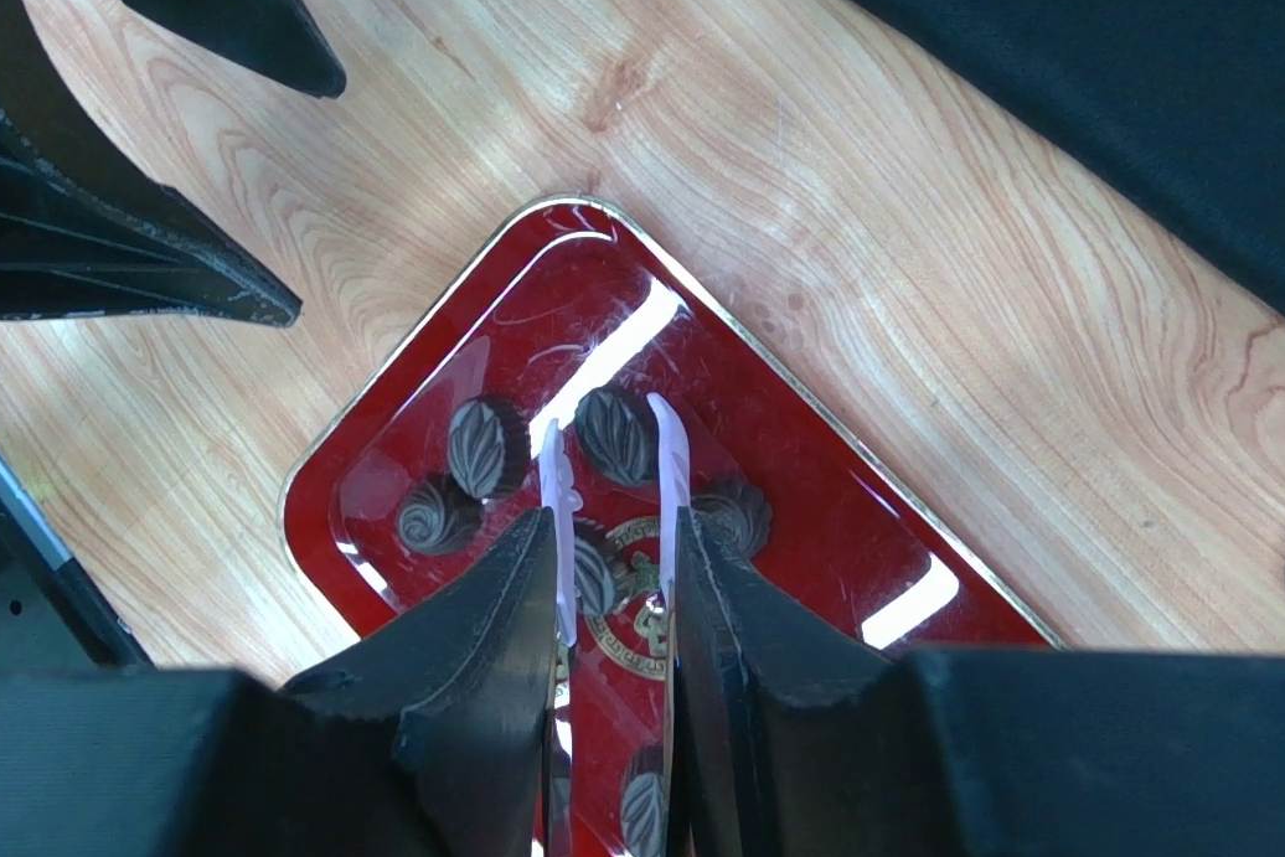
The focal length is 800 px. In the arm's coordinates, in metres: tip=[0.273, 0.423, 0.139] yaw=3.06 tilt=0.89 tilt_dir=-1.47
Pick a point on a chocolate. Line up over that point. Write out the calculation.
Chocolate: pixel (486, 443)
Going straight down, the gripper lands at: (689, 480)
Error right in the image ≈ -0.064 m
Error up in the image ≈ 0.013 m
Image right, in the arm's axes = (cos(yaw), sin(yaw)) = (cos(3.06), sin(3.06)) = (-0.997, 0.082)
Image up, in the arm's axes = (-sin(yaw), cos(yaw)) = (-0.082, -0.997)
Move = error right * image right + error up * image up = -0.064 * (-0.997, 0.082) + 0.013 * (-0.082, -0.997) = (0.063, -0.018) m
New position = tip + move = (0.273, 0.423) + (0.063, -0.018) = (0.336, 0.405) m
Distance to move = sqrt(0.063^2 + (-0.018)^2) = 0.066 m
Already lined up (within 0.02 m)? 0.066 >= 0.02, so no
